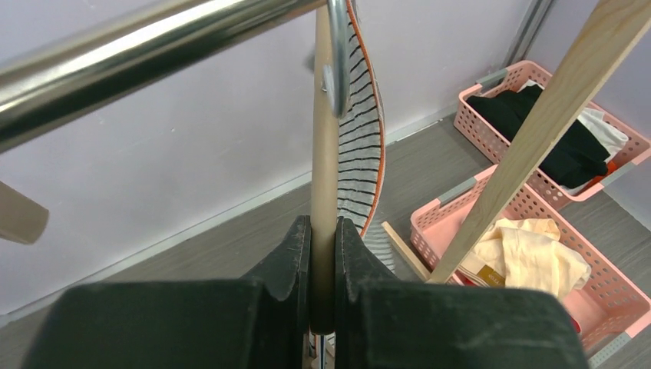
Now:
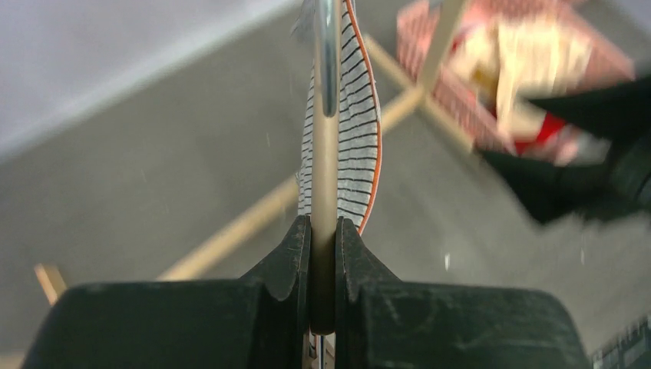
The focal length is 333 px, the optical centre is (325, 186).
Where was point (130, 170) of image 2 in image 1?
hidden
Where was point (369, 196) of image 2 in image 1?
moved
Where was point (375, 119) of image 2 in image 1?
moved
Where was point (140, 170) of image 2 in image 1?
hidden
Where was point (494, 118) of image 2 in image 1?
hidden
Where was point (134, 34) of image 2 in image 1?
[183, 206]
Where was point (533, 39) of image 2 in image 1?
[534, 251]
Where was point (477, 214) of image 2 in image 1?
out of view
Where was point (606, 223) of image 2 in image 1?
out of view
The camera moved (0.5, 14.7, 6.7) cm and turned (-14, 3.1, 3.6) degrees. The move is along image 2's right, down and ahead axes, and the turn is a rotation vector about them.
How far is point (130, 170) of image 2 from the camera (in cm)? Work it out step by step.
Same point in image 1: hidden, so can't triangulate
Depth: about 52.1 cm
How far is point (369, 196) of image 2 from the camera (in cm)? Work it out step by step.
Same point in image 1: it moved, so can't triangulate
Depth: about 17.9 cm
